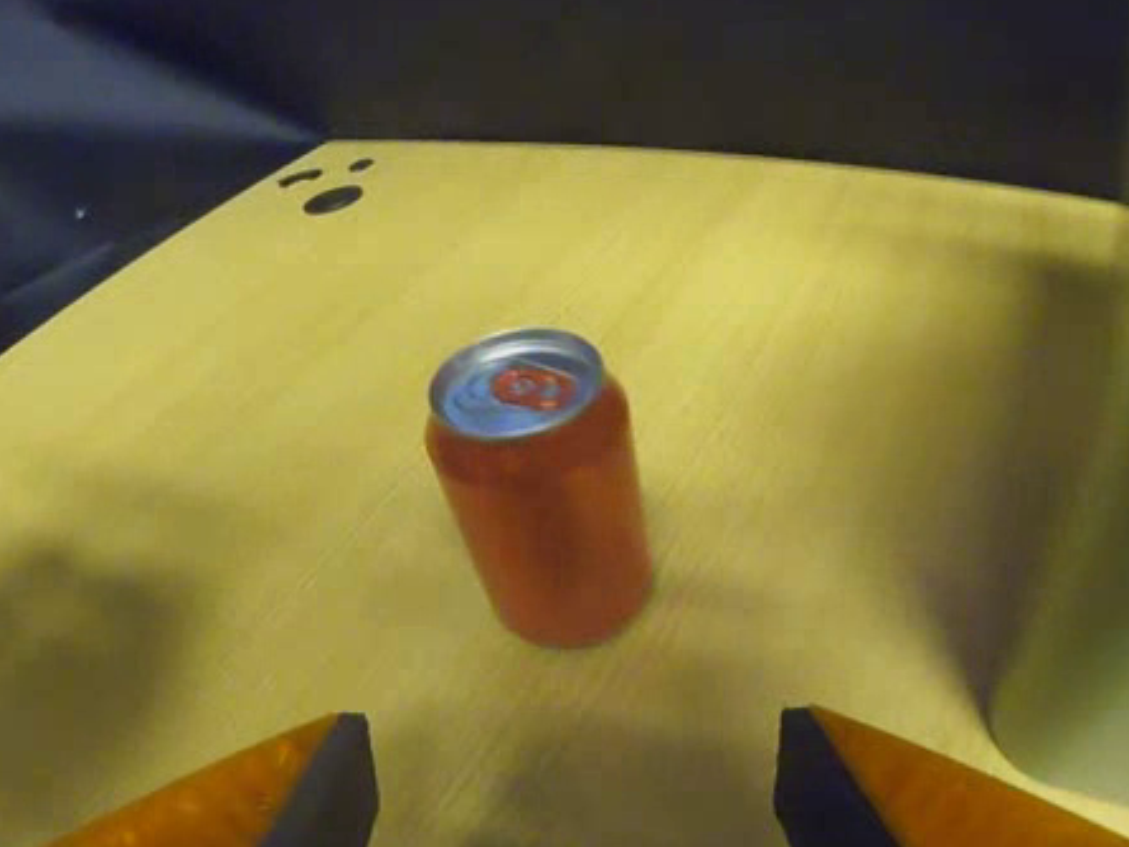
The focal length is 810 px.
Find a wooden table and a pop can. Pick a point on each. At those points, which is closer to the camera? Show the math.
Wooden table: at (156, 467), depth ≈ 40.8 cm
Pop can: at (539, 485), depth ≈ 22.5 cm
Comparison: 22.5 < 40.8
Closer: pop can
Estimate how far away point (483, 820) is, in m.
0.225
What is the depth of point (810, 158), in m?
0.555
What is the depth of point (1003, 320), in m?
0.385
